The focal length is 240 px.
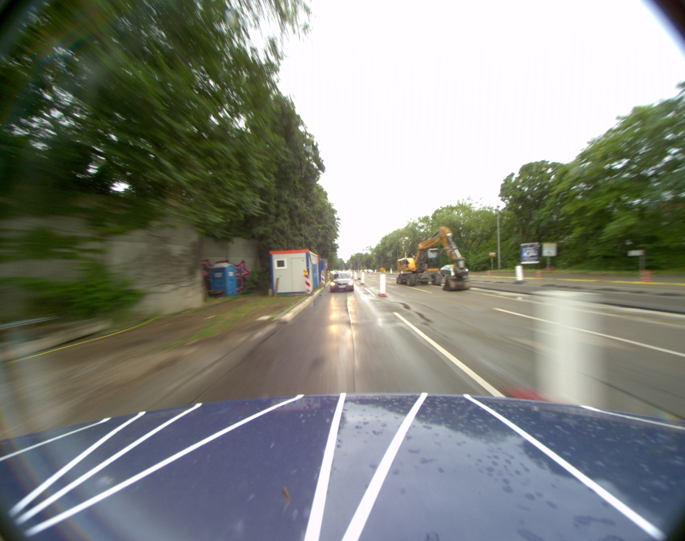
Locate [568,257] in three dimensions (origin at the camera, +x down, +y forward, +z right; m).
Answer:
(-1.80, 27.37, 25.51)

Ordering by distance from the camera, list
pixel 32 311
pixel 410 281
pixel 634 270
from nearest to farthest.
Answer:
1. pixel 32 311
2. pixel 410 281
3. pixel 634 270

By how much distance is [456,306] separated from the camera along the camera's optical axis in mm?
9963

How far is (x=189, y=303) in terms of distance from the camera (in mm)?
10124

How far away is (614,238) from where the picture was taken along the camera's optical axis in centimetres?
2104

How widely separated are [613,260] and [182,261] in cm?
3551

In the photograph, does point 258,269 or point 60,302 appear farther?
point 258,269

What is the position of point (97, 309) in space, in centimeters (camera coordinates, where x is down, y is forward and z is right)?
(111, 741, -758)

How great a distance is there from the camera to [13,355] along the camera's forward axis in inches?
179

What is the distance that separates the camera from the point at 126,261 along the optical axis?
8236mm

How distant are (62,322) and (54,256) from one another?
77.9 inches

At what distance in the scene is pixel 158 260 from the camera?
8933 millimetres

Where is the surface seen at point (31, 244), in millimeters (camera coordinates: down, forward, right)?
(-802, 6753, -8779)

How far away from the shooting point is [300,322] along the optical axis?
804 cm

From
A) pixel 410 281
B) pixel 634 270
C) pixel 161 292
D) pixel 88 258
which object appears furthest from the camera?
pixel 634 270

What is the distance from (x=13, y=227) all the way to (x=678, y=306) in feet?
65.4

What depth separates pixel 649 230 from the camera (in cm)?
2062

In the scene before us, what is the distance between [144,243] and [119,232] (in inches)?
30.0

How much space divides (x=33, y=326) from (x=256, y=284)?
11.5 m

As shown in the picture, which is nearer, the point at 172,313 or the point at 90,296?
the point at 90,296

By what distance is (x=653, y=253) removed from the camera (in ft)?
69.2

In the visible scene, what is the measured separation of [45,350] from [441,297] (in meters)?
14.1
